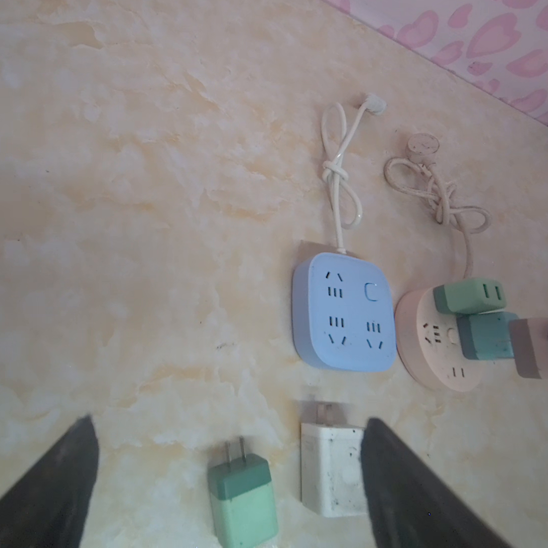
Left or right of the claw is the blue power strip located at 345,337? Use a full sentence.
To grasp the blue power strip located at 345,337, the jaws have to slide right.
Can you tell me the distance from the gripper's fingers to the green plug located at 240,479? Use centimetres. Use a full sentence.
The green plug located at 240,479 is located 17.5 centimeters from the end effector's fingertips.
If the end effector travels 10 centimeters straight along where it's pointed, does it stop short of the blue power strip located at 345,337?
Yes
